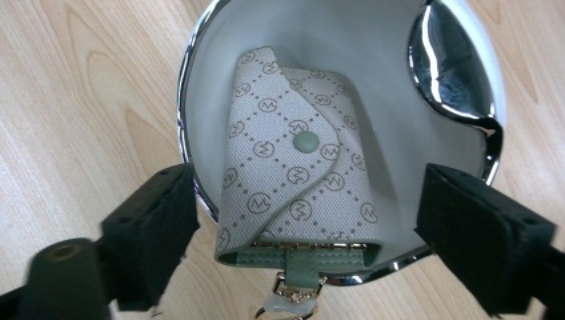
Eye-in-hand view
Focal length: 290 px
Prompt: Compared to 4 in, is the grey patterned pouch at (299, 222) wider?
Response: No.

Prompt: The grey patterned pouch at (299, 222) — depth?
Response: 4.1 in.

